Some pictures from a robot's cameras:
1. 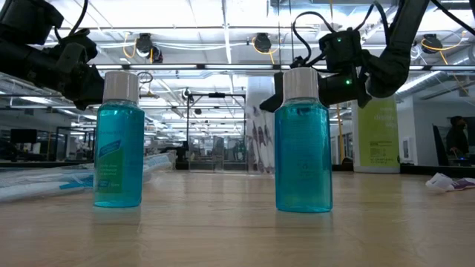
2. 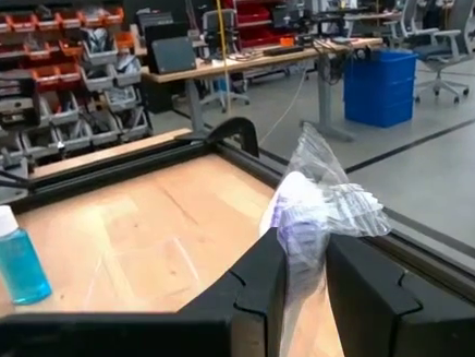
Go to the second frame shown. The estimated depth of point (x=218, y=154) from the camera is 60.4 cm.
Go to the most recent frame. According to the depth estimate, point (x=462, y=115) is 305.9 cm from the camera.
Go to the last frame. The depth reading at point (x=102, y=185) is 54.6 cm.
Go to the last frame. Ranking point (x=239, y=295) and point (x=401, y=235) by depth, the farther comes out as point (x=401, y=235).
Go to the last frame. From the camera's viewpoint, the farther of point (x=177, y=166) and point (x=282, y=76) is point (x=282, y=76).
